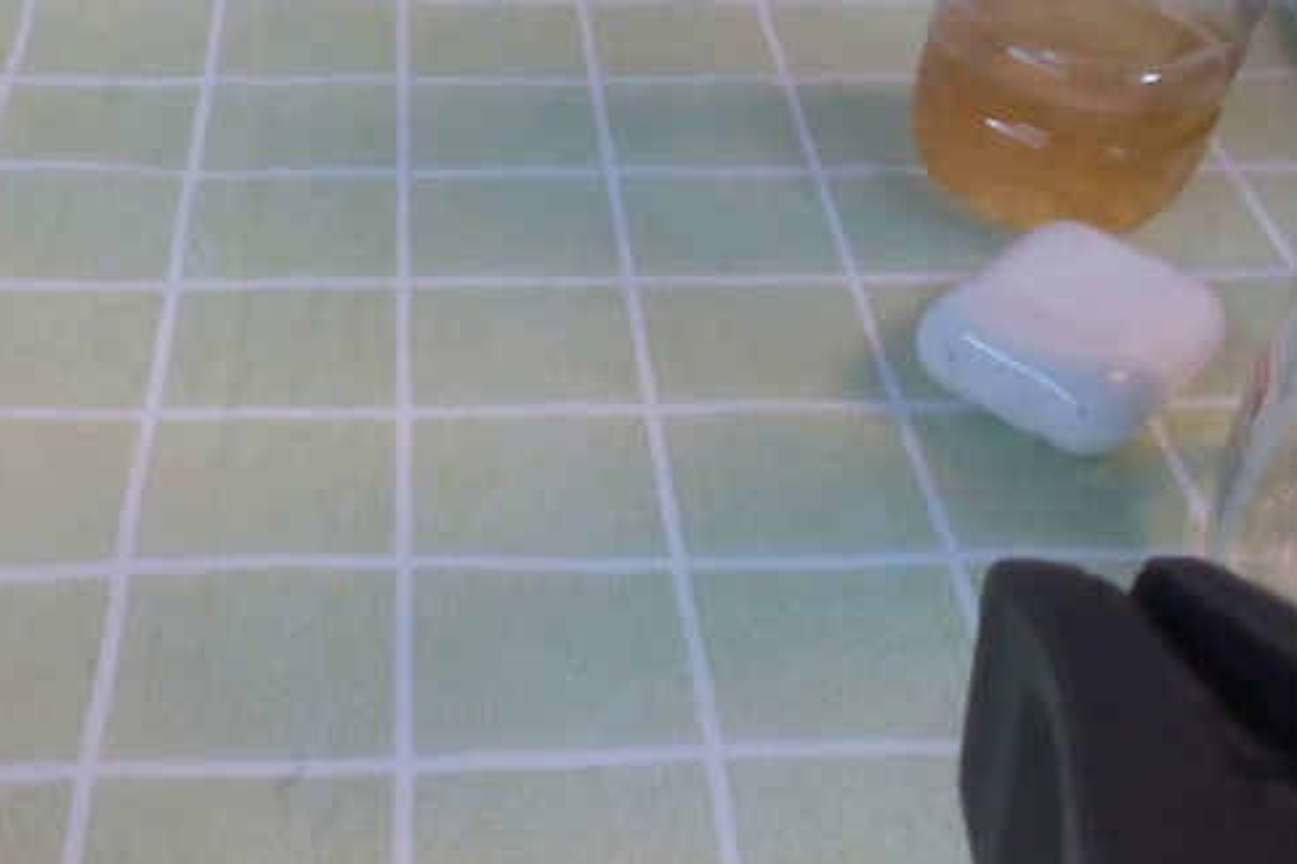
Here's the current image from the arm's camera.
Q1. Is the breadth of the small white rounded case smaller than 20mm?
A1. no

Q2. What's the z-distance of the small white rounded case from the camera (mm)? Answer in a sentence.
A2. From the viewpoint of this photo, the small white rounded case is 301mm away.

